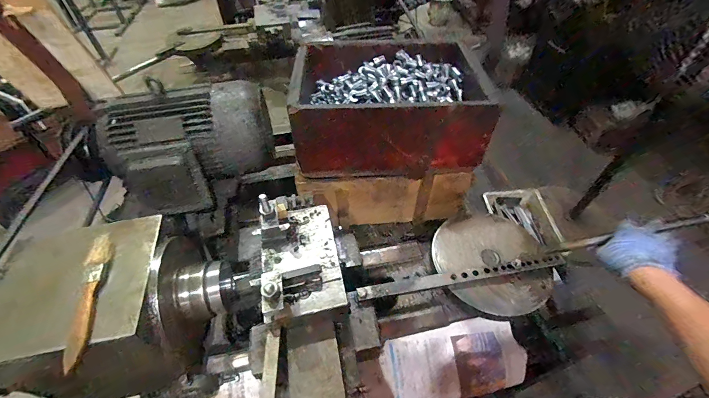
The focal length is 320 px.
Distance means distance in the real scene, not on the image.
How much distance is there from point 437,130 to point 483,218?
18.7cm

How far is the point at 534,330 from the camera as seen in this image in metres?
0.695

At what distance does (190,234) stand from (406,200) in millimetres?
452

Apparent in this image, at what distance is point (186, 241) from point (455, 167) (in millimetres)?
541

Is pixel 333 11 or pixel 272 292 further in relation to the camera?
pixel 333 11

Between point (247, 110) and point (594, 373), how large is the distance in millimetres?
837

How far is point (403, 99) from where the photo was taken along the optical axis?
0.612 metres

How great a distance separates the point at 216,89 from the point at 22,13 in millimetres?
366

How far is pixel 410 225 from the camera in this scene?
736mm

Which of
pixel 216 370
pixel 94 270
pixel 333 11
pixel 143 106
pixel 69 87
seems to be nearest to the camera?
pixel 94 270

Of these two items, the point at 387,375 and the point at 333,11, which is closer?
the point at 387,375

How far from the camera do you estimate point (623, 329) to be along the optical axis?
60.4 centimetres

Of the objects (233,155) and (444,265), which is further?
(233,155)

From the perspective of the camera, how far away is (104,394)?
521mm

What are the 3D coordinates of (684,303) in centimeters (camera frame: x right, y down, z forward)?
(42.8, 13.5, 42.7)

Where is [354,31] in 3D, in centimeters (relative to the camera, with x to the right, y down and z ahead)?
(0.1, -47.4, 91.1)

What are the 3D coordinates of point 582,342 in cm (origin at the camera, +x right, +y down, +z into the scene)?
(45.0, 28.3, 64.7)

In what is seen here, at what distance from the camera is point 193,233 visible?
2.111 ft

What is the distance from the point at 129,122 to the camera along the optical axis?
0.589 metres

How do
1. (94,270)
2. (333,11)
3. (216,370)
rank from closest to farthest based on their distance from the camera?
1. (94,270)
2. (216,370)
3. (333,11)

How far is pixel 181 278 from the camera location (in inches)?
16.06

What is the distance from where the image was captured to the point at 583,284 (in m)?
0.626

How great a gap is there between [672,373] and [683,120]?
16.54 inches
